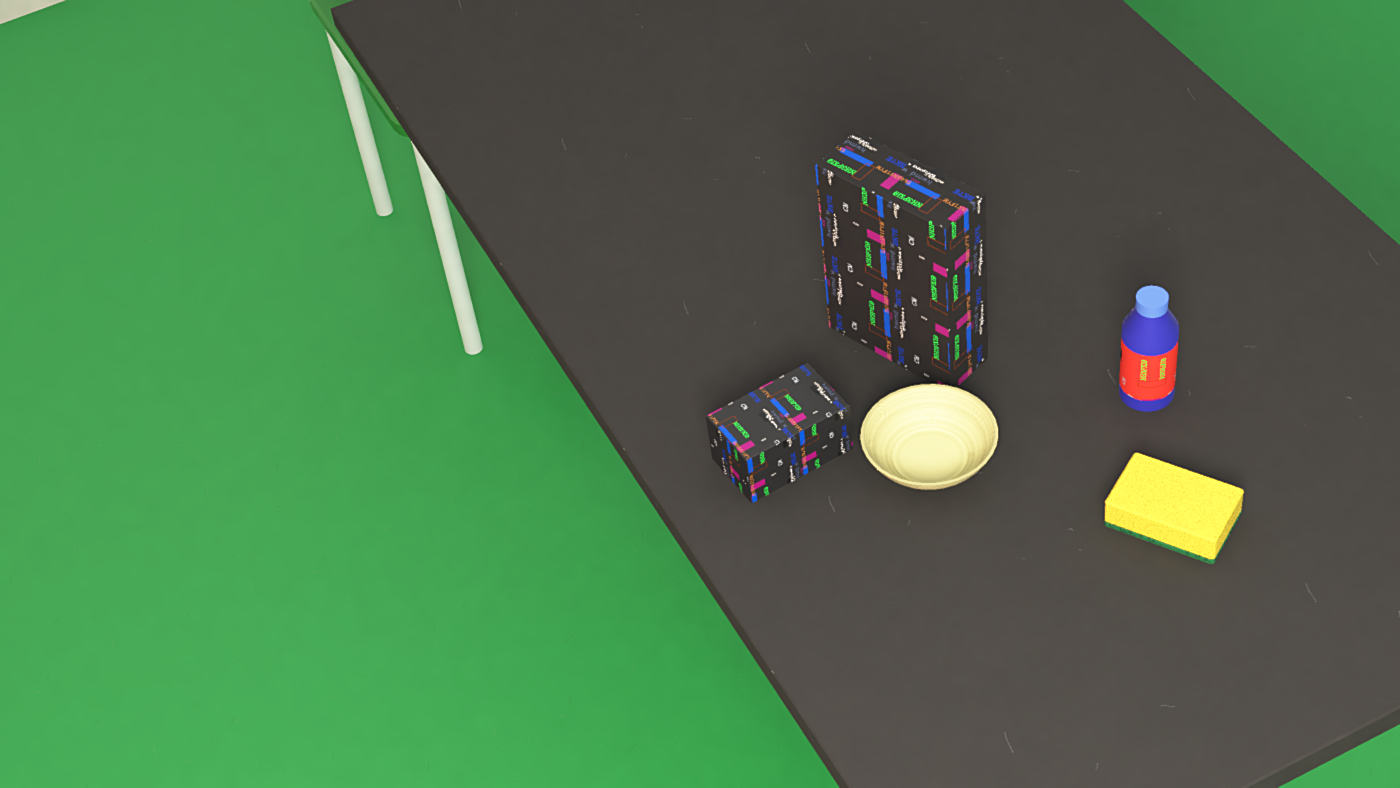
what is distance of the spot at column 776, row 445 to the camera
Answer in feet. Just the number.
6.9
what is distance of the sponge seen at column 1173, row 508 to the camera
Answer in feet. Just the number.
6.6
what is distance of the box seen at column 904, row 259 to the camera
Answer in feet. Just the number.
6.9
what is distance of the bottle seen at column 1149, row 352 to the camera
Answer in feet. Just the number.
6.9
